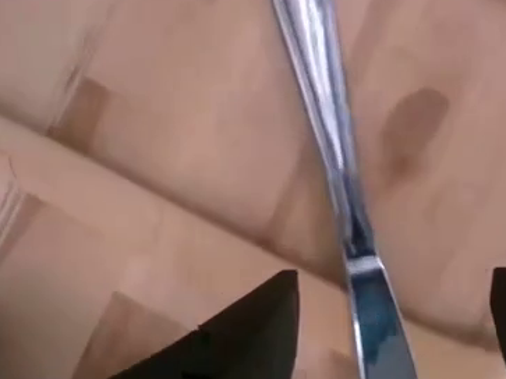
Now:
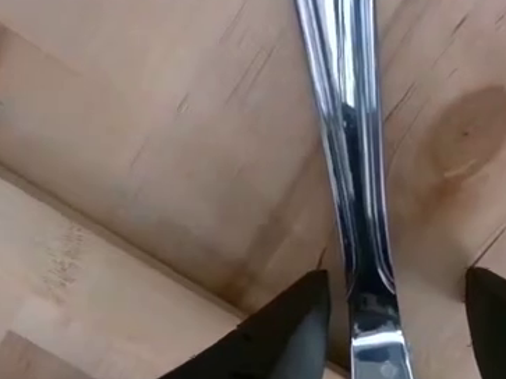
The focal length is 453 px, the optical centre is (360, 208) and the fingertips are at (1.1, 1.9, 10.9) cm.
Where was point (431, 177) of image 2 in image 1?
[390, 155]
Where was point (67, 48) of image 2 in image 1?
[145, 95]
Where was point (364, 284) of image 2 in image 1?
[352, 235]
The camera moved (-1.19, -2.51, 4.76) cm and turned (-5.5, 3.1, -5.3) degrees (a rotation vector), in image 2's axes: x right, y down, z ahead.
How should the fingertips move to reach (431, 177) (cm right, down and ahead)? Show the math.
Same point in image 1: (390, 155)
Lens distortion: small
With the camera's turn undone = (390, 155) rotated by (5.5, -3.1, 5.3) degrees = (373, 112)
Disparity in y = 112 − 177 = -65 px
Pixels from centre = 112 − 208 = -96 px
Depth = (focal length × move down − pixels from centre × move ahead) / disparity = (453 × (-2.51) − (-96) × 4.76) / (-65) = (-1137.03 − (-456.96)) / (-65) = -680.07 / (-65) = 10.5 cm
Right of the camera = (x − centre x) × depth / focal length = (431 − 360) × 10.5 / 453 = 1.6 cm
Down from the camera = (y − centre y) × depth / focal length = (177 − 208) × 10.5 / 453 = -0.7 cm
From the fingertips = (right, down, depth) − fingertips = (1.6, -0.7, 10.5) − (1.1, 1.9, 10.9) = (0.5, -2.6, -0.4) cm
Between the fingers? no
